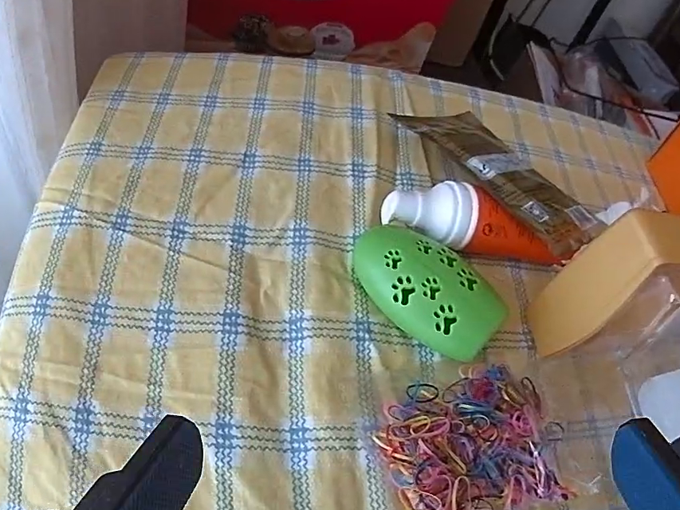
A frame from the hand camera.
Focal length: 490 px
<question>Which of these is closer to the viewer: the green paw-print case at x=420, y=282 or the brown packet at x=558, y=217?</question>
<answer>the green paw-print case</answer>
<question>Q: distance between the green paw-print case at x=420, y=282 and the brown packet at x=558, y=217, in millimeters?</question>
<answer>around 90 millimeters</answer>
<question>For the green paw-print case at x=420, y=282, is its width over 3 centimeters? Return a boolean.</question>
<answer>true</answer>
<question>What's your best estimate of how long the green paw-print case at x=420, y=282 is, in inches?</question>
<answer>around 2.8 inches</answer>
